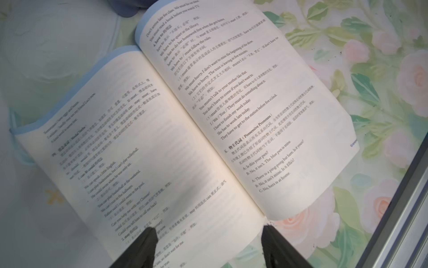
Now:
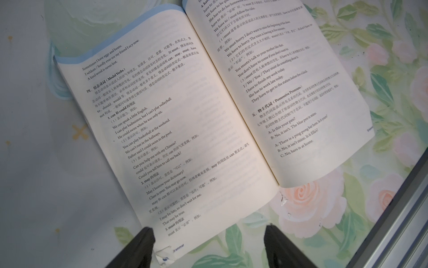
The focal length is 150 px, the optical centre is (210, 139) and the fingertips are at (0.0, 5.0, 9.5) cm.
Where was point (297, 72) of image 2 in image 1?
[266, 99]
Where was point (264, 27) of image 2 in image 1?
[223, 56]
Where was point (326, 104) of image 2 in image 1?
[301, 127]
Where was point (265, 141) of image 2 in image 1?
[243, 176]
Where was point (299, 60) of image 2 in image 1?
[266, 84]
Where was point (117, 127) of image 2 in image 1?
[88, 187]
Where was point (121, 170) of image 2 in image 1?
[100, 230]
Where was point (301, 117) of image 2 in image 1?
[274, 149]
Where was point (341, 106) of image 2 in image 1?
[319, 124]
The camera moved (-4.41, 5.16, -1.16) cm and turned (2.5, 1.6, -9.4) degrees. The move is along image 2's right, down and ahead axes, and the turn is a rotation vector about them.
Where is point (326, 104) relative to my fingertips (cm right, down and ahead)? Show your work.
Match in image 1: (301, 127)
Lens distortion: small
With the camera's turn undone = (301, 127) rotated by (-2.5, -1.6, 9.4) degrees = (296, 148)
Parallax in y = 148 - 104 = 44 px
Pixels from centre = 148 - 139 = 9 px
Depth = (focal length * move down - pixels from centre * move ahead) / parallax = (150 * 5.16 - 9 * (-1.16)) / 44 = (774 - (-10.44)) / 44 = 784.44 / 44 = 17.8 cm
Right of the camera ~ 13.8 cm
Down from the camera ~ -4.0 cm
Offset = (right, down, depth) - fingertips = (13.8, -4.0, 17.8) - (0.0, 5.0, 9.5) = (13.8, -9.0, 8.3) cm
Would closing now pinch that exact spot? no
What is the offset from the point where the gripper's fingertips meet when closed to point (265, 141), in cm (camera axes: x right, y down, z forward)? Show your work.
Match in image 1: (243, 176)
Lens distortion: small
With the camera's turn undone = (243, 176) rotated by (-2.5, -1.6, 9.4) degrees = (232, 187)
Parallax in y = 187 - 141 = 46 px
Pixels from centre = 187 - 139 = 48 px
Depth = (focal length * move down - pixels from centre * move ahead) / parallax = (150 * 5.16 - 48 * (-1.16)) / 46 = (774 - (-55.68)) / 46 = 829.68 / 46 = 18.0 cm
Right of the camera = (x - centre x) * depth / focal length = (265 - 210) * 18.0 / 150 = 6.6 cm
Down from the camera = (y - centre y) * depth / focal length = (141 - 139) * 18.0 / 150 = 0.2 cm
Offset = (right, down, depth) - fingertips = (6.6, 0.2, 18.0) - (0.0, 5.0, 9.5) = (6.6, -4.8, 8.5) cm
Would closing now pinch that exact spot? no
